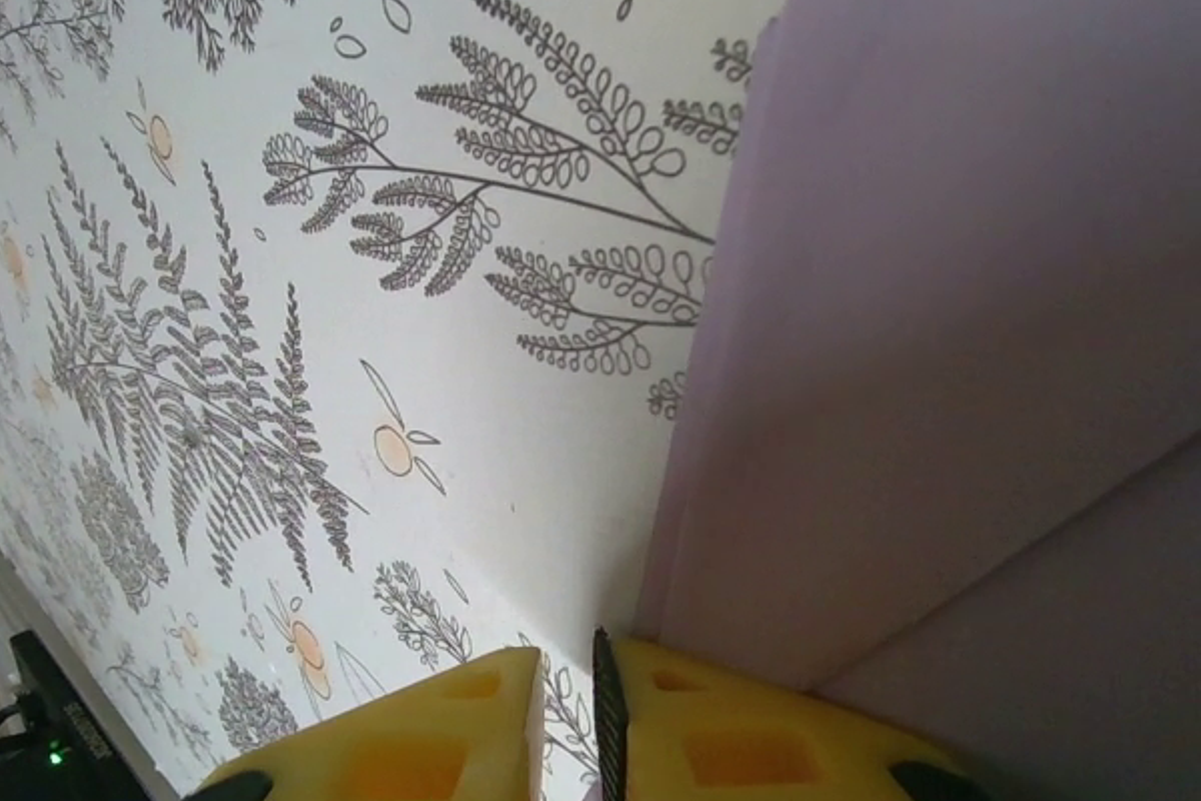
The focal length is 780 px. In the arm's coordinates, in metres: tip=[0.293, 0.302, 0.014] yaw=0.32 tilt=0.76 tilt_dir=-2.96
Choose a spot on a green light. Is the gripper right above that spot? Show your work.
Green light: at (55, 757)
Where the gripper would land: (597, 663)
Gap right in the image ≈ -0.311 m
Gap up in the image ≈ -0.212 m
Image right, in the arm's axes = (cos(yaw), sin(yaw)) = (cos(0.32), sin(0.32)) = (0.949, 0.315)
Image up, in the arm's axes = (-sin(yaw), cos(yaw)) = (-0.315, 0.949)
Move = gap right × image right + gap up × image up = -0.311 × (0.949, 0.315) + (-0.212) × (-0.315, 0.949) = (-0.228, -0.299) m
Goal = tip + move = (0.293, 0.302) + (-0.228, -0.299) = (0.065, 0.003) m
Length of the move = √((-0.228)² + (-0.299)²) = 0.376 m
Lined up (within 0.02 m)? 0.376 ≥ 0.02, so no
